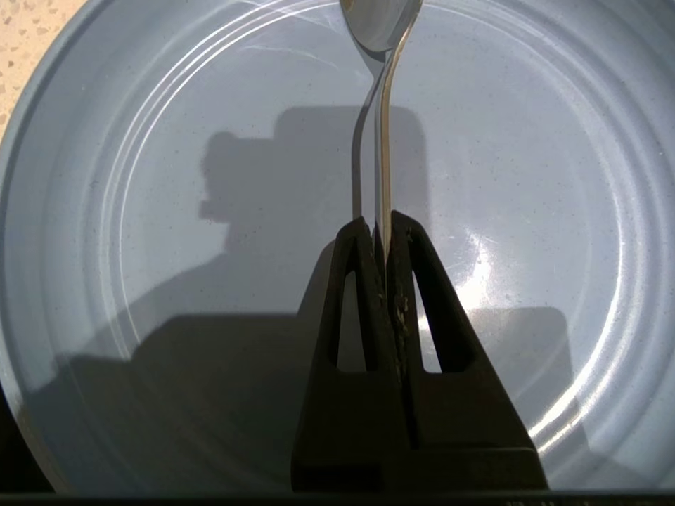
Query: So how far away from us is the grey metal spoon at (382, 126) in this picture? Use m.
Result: 0.141 metres
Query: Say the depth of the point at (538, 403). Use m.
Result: 0.125 metres
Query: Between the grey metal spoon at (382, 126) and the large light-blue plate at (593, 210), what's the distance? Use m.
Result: 0.068 metres
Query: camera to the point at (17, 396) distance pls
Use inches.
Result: 4.2 inches
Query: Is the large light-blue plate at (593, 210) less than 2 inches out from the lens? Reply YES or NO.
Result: NO
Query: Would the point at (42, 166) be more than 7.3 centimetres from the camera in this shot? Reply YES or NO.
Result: YES
